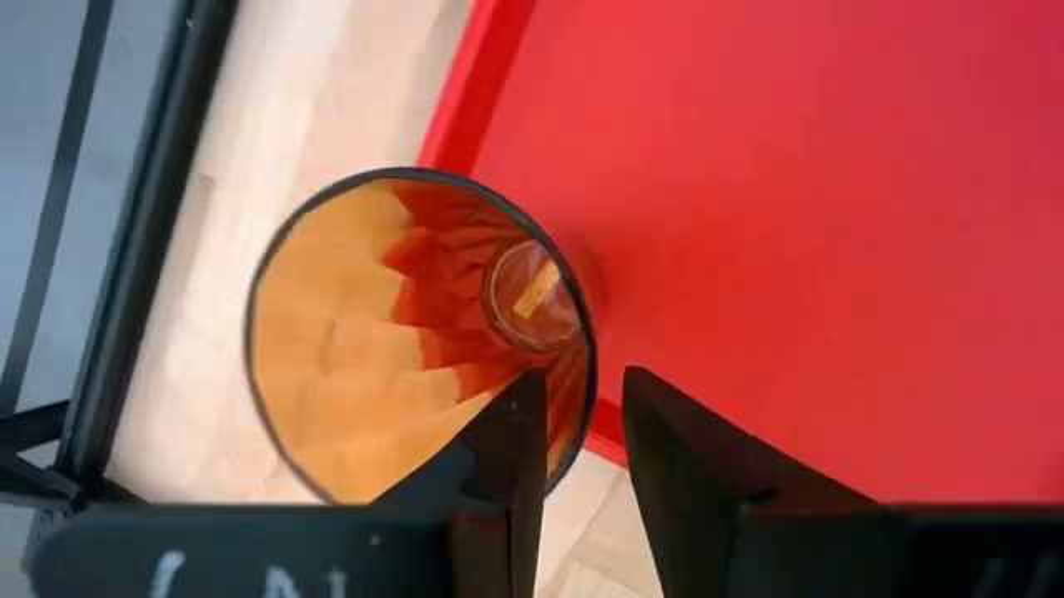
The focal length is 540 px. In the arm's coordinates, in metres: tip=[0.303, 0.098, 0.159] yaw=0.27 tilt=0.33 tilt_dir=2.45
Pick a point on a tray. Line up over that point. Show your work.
Tray: at (788, 155)
Spot straight below the gripper: (621, 315)
Error right in the image ≈ 0.076 m
Error up in the image ≈ 0.075 m
Image right, in the arm's axes = (cos(yaw), sin(yaw)) = (cos(0.27), sin(0.27)) = (0.964, 0.267)
Image up, in the arm's axes = (-sin(yaw), cos(yaw)) = (-0.267, 0.964)
Move = error right × image right + error up × image up = 0.076 × (0.964, 0.267) + 0.075 × (-0.267, 0.964) = (0.053, 0.093) m
Target = tip + move = (0.303, 0.098) + (0.053, 0.093) = (0.356, 0.191) m
Length of the move = √(0.053² + 0.093²) = 0.107 m
Already lined up (within 0.02 m)? 0.107 ≥ 0.02, so no
